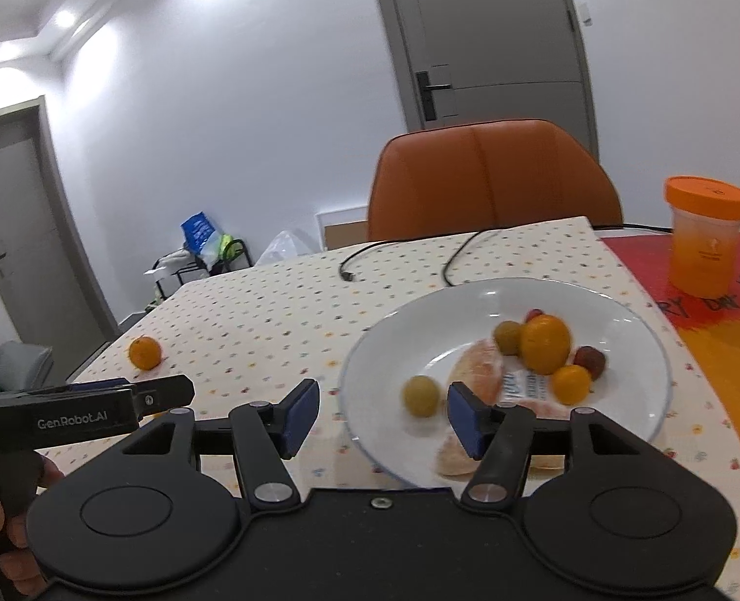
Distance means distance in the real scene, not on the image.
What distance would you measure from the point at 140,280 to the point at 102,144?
1035mm

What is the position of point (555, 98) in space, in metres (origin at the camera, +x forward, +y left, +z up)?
(1.292, -0.820, 0.906)

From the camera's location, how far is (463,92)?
4.530 feet

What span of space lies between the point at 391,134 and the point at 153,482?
1698 mm

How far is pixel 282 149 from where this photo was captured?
5.491ft

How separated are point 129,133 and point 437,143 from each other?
2139 mm

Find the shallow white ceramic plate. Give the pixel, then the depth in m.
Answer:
(630, 417), 0.155 m

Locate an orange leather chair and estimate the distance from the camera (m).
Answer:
(493, 178), 0.625 m

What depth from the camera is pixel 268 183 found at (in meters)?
1.77

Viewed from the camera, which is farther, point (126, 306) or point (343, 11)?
point (126, 306)

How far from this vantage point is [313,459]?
0.710 feet

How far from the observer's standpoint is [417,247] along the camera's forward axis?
50.2cm

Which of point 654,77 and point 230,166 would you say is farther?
point 230,166

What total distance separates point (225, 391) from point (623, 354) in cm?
32.1

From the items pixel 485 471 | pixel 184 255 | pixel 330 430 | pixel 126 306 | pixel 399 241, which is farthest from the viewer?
pixel 126 306

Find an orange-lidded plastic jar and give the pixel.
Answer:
(703, 241)

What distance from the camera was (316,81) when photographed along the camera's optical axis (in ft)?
4.86

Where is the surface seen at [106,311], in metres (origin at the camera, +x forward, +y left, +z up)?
(2.243, 2.007, -0.079)

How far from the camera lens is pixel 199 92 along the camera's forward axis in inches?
62.31

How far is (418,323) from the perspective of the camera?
281 millimetres

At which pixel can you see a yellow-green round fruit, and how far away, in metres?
[422, 395], 0.216 metres
